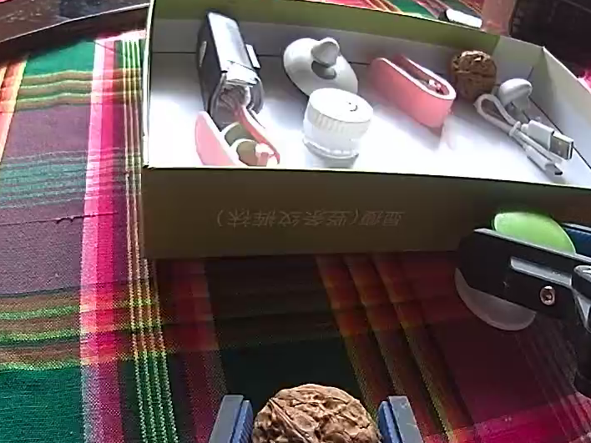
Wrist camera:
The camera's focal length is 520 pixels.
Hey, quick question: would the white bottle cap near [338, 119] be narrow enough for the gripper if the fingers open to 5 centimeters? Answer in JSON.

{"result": true}

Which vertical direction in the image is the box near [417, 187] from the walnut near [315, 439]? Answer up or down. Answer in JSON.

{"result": "up"}

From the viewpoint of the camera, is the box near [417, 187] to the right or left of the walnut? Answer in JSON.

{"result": "right"}

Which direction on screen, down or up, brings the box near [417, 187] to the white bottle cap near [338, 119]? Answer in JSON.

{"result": "up"}

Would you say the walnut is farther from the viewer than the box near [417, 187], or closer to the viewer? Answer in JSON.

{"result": "closer"}

